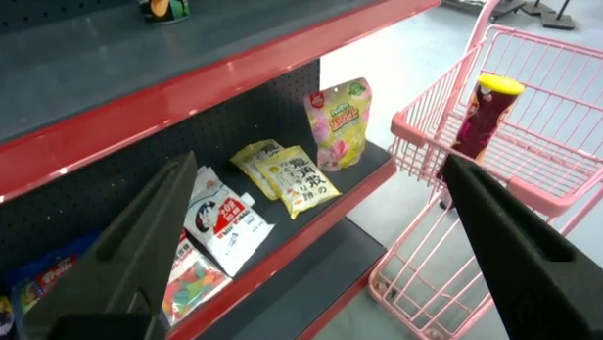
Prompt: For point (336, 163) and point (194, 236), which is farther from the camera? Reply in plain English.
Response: I think point (336, 163).

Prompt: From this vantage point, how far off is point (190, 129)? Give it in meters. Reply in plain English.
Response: That's 0.686 m.

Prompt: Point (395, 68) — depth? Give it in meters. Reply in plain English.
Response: 2.382 m or so.

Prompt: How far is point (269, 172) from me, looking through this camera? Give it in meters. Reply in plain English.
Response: Point (269, 172) sits about 0.726 m away.

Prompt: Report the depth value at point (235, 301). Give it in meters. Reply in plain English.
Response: Point (235, 301) sits about 0.591 m away.

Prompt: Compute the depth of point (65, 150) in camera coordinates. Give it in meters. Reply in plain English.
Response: That's 0.267 m.

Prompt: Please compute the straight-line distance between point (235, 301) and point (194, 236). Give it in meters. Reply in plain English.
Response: Looks like 0.144 m.

